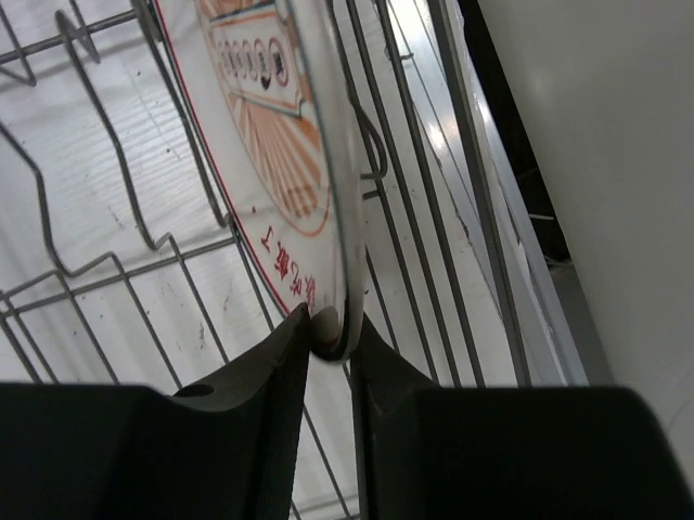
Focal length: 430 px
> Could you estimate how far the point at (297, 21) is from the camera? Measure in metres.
About 0.084 metres
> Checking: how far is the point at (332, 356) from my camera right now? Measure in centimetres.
About 12.6 centimetres
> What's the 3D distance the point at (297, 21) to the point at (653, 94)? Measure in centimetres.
About 16.1 centimetres
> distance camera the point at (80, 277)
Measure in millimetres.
About 241 millimetres
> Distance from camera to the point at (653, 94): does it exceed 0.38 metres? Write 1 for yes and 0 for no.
0
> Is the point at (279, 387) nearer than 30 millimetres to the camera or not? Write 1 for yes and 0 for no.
0
